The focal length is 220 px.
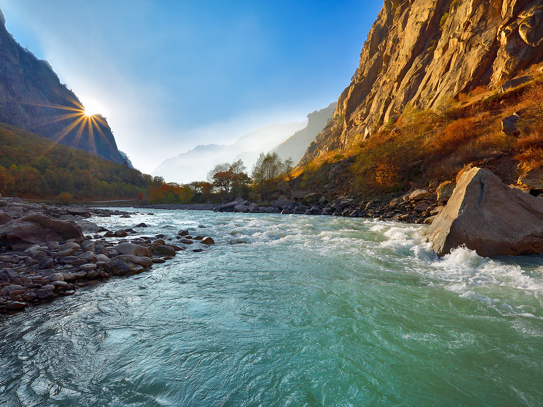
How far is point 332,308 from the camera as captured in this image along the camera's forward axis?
14.9 ft

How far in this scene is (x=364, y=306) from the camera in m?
4.61

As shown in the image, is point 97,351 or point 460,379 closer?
point 460,379

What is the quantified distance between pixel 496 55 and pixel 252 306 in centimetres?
4129

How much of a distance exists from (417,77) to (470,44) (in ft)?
37.1

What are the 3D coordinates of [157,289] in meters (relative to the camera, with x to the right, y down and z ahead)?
(-2.95, 2.21, 5.68)

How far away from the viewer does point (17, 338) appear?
3.58 m

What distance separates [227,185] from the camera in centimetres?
5757

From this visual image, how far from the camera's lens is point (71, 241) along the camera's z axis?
336 inches

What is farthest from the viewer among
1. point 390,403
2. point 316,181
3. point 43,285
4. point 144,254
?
point 316,181

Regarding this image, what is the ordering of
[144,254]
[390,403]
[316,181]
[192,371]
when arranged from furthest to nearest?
[316,181] → [144,254] → [192,371] → [390,403]

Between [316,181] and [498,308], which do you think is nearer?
[498,308]

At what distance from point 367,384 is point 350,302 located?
6.92 ft

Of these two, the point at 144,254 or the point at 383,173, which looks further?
the point at 383,173

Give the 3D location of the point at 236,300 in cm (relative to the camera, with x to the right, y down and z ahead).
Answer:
(-79, 219, 500)

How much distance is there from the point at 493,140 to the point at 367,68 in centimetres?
5908

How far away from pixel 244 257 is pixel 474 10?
47.9m

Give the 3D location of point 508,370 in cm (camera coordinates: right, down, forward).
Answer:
(300, 212, 288)

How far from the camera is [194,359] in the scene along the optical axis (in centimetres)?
316

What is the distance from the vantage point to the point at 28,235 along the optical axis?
26.8ft

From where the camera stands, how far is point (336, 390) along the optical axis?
2645 millimetres

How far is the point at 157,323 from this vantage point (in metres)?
4.10

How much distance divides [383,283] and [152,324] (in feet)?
17.5
